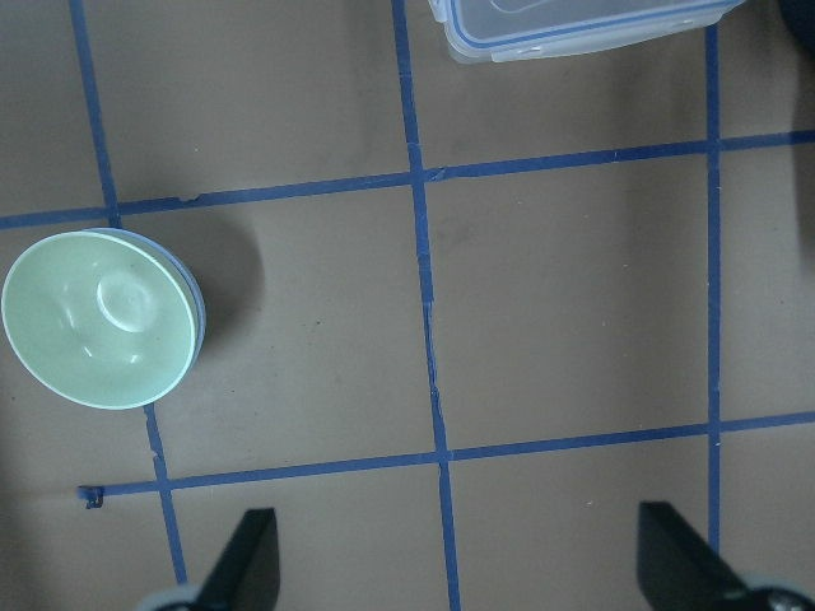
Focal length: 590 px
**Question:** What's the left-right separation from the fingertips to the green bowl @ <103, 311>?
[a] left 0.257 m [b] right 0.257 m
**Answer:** a

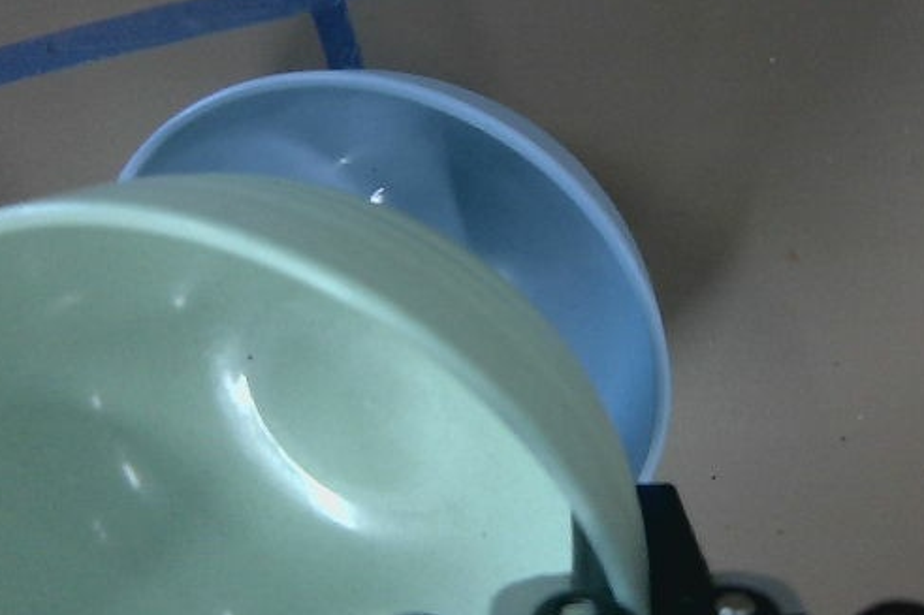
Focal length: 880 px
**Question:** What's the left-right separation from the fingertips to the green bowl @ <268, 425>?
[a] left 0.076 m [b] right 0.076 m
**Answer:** a

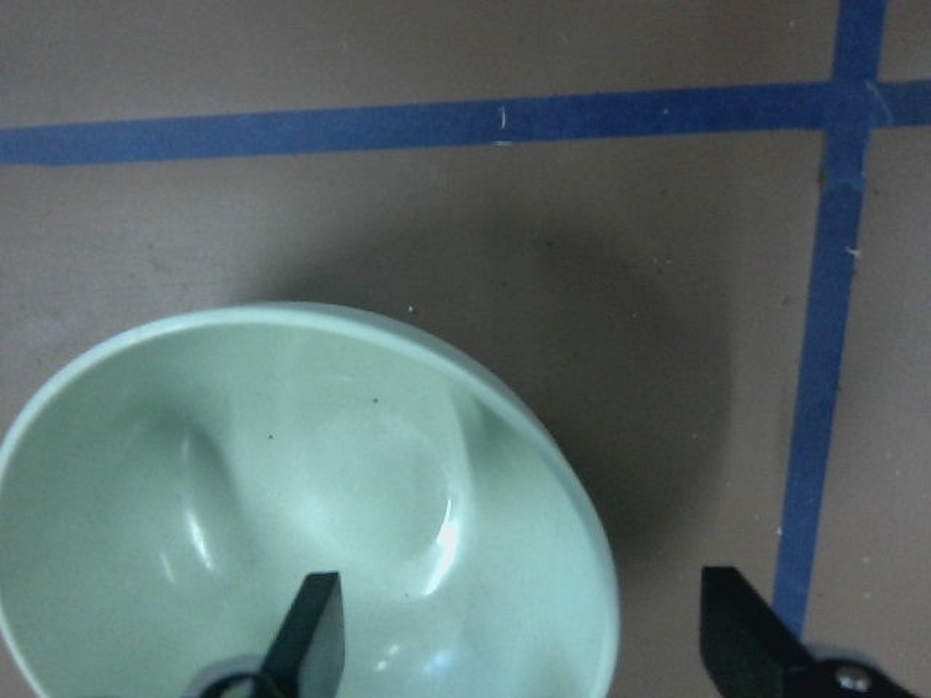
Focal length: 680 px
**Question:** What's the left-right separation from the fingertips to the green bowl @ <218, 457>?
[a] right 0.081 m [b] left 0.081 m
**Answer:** b

